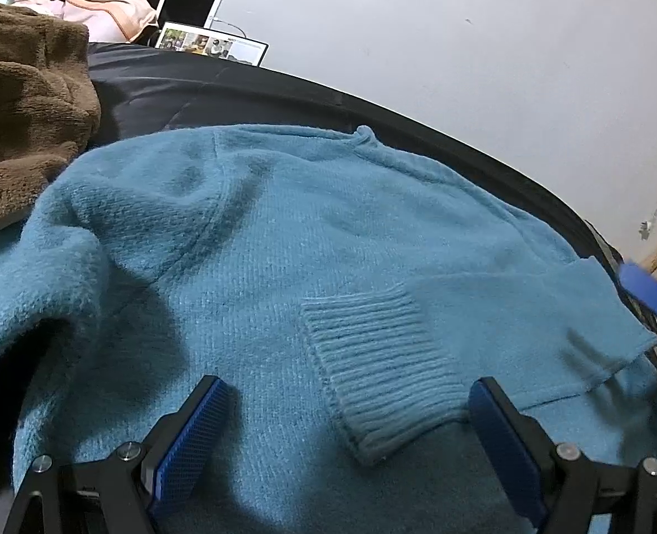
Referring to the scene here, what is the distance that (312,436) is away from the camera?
0.121 m

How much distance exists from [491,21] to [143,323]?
42.97 inches

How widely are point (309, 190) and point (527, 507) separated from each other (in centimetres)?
20.4

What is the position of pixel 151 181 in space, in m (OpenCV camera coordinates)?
(-0.092, -0.046, 0.162)

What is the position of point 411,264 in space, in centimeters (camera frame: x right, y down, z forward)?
(5.1, -0.2, 21.1)

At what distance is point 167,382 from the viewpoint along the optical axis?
11.5 centimetres

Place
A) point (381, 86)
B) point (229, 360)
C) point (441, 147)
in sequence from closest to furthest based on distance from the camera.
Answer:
point (229, 360), point (441, 147), point (381, 86)

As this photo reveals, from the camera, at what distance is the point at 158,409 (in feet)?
0.350

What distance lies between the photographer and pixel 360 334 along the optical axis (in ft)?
0.529

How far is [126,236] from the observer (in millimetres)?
132

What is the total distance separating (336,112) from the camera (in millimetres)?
376

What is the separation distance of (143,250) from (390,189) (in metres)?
0.187

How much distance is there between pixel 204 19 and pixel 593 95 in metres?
1.146

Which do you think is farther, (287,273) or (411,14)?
(411,14)

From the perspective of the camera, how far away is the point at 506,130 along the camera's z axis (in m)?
0.930

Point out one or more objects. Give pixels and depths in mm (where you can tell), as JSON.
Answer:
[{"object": "ribbed cuff", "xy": [380, 363], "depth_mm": 155}, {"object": "tablet", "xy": [191, 6]}, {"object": "teal knit sweater", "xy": [299, 243], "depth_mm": 187}, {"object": "dark bedcover", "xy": [198, 80], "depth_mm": 317}]

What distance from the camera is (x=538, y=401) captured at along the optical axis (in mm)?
168

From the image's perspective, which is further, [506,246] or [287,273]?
[506,246]
